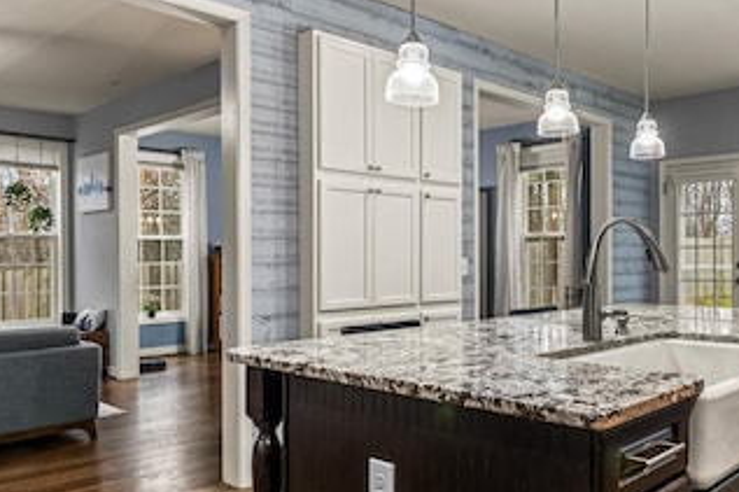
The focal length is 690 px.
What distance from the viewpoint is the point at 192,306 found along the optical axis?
8.86m

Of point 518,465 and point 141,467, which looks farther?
point 141,467

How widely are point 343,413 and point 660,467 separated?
726mm

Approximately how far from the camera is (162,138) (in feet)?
29.2

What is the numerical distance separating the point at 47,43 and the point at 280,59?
2560mm

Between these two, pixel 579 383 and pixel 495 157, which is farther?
pixel 495 157

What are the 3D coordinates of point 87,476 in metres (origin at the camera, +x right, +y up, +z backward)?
(-1.42, -1.21, -3.98)

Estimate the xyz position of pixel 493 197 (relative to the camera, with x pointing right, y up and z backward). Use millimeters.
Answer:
(1454, 562, -7923)

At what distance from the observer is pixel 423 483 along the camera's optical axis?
1.44 metres

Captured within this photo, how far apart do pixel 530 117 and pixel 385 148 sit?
369 cm

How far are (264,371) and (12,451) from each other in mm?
3397

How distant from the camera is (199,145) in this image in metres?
9.05

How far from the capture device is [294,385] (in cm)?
179

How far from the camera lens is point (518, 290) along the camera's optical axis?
7310 millimetres

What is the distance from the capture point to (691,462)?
4.44ft

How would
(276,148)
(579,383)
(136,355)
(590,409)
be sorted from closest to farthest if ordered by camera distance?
(590,409) < (579,383) < (276,148) < (136,355)

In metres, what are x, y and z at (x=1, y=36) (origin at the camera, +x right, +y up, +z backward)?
(-2.45, 1.43, -5.47)

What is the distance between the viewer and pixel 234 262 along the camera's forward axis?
11.8ft

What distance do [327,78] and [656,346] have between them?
7.37ft

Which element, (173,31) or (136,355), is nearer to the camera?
(173,31)

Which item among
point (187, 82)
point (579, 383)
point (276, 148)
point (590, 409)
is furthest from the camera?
point (187, 82)

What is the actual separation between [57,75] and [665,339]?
18.7 ft

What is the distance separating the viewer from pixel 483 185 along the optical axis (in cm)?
824
